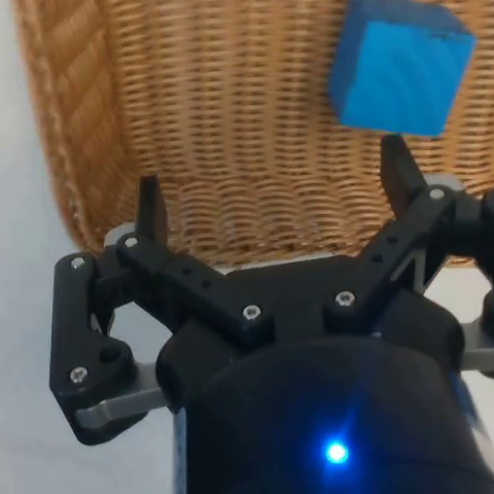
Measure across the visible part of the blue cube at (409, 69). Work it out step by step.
Real span: about 6.7 cm
Edges: (334, 55), (463, 79)
Span in pixels = sqrt((463 - 334)^2 + (79 - 55)^2) = 131 px
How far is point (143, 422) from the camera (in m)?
0.555
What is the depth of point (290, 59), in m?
0.340
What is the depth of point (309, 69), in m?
0.341
